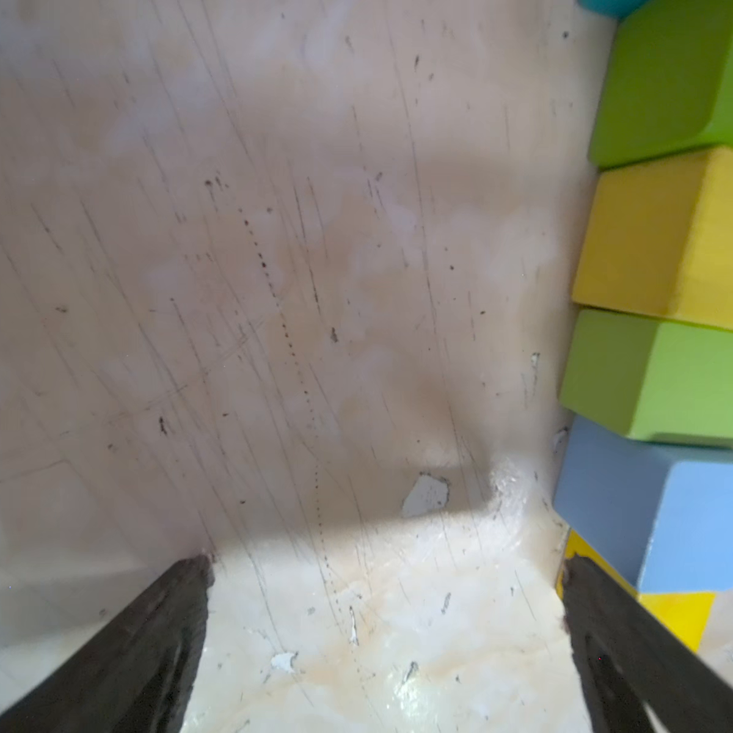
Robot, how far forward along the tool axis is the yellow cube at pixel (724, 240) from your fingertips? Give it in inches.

0.5in or so.

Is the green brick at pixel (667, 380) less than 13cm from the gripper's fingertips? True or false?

True.

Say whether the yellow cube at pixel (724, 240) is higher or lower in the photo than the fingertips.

The yellow cube at pixel (724, 240) is higher in the photo.

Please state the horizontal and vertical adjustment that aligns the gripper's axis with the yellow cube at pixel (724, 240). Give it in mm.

It's 64mm to the right and 71mm up in the gripper's frame.

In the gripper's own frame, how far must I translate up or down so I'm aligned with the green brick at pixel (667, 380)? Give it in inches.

It's 1.8in up.

